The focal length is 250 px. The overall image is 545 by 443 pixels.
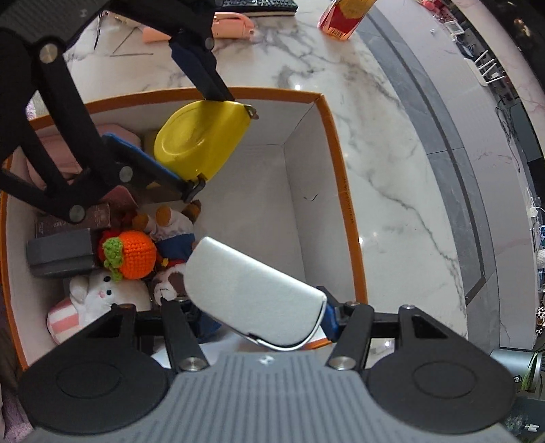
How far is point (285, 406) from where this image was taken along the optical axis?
0.041 meters

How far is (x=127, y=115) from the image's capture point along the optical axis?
0.184 meters

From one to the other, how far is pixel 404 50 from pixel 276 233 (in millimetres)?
1706

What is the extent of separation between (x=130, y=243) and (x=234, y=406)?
0.597 ft

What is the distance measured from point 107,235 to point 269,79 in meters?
0.310

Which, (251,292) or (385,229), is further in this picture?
(385,229)

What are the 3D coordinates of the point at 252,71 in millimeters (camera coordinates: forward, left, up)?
(331, 25, 237)

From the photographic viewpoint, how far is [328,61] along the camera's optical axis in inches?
15.01

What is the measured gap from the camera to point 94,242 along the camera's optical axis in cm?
18.0

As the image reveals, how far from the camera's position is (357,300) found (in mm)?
204

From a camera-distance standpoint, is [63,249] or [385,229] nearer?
[63,249]

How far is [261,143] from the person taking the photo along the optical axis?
0.307 m

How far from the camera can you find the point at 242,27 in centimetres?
30.9

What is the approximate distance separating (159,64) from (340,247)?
13.67 inches

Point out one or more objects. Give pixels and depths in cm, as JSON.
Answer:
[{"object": "dark grey box", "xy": [59, 251], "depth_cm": 16.3}, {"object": "white case", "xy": [252, 293], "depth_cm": 9.4}, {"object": "white bunny plush", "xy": [98, 296], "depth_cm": 17.8}, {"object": "fox plush", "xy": [170, 221], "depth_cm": 21.9}, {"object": "brown box", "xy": [96, 217], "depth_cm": 19.1}, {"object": "orange crocheted fruit", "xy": [131, 254], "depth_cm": 18.4}]

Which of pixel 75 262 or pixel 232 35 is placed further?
pixel 232 35

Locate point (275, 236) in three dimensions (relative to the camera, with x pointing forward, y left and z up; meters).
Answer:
(0.299, -0.007, -0.008)

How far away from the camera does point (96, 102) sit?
154 millimetres
